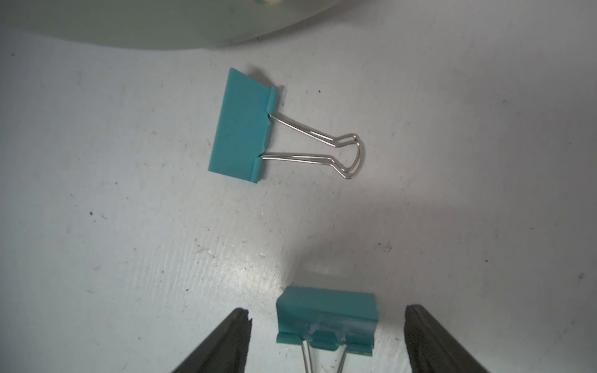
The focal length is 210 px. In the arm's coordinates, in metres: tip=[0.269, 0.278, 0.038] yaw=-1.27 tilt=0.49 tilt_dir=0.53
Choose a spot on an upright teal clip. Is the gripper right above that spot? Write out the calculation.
Upright teal clip: at (326, 319)
Spot straight below the gripper: (320, 311)
Gap right in the picture ~ 0.003 m
Gap up in the picture ~ -0.004 m
Picture right, in the arm's axes = (cos(yaw), sin(yaw)) = (cos(-1.27), sin(-1.27)) = (0.296, -0.955)
Picture up, in the arm's axes = (-sin(yaw), cos(yaw)) = (0.955, 0.296)
Move = gap right * picture right + gap up * picture up = 0.003 * (0.296, -0.955) + (-0.004) * (0.955, 0.296) = (-0.003, -0.004) m
New position = tip + move = (0.269, 0.278) + (-0.003, -0.004) = (0.266, 0.274) m
Distance to move = sqrt((-0.003)**2 + (-0.004)**2) = 0.005 m
Lined up (within 0.02 m)? 0.005 < 0.02, so yes
